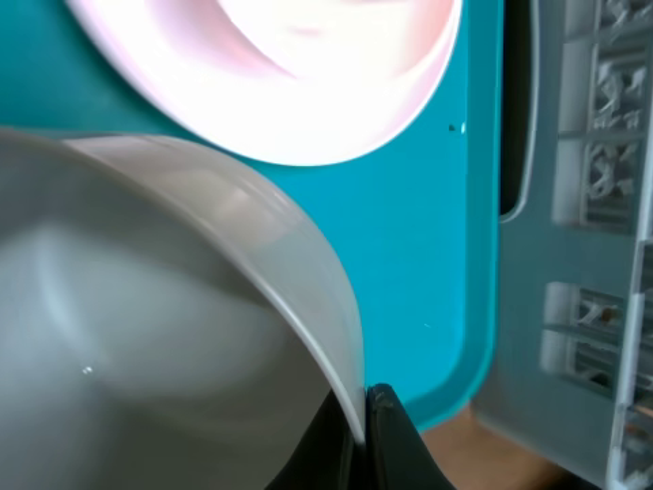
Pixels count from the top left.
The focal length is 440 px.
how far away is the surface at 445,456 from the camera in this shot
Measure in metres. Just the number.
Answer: 0.32
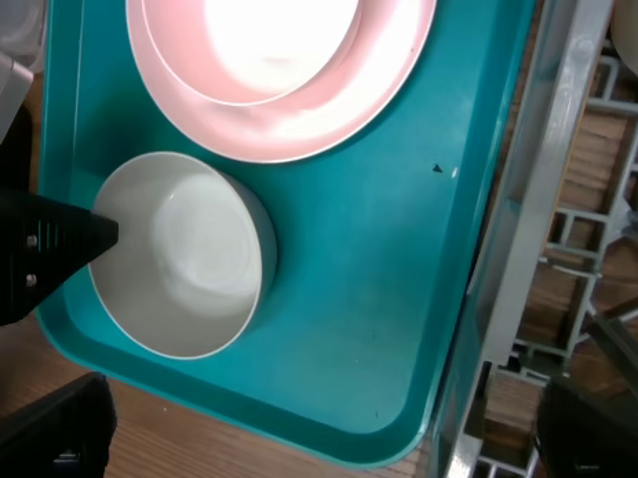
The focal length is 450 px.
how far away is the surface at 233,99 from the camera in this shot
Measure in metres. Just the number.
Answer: 0.23
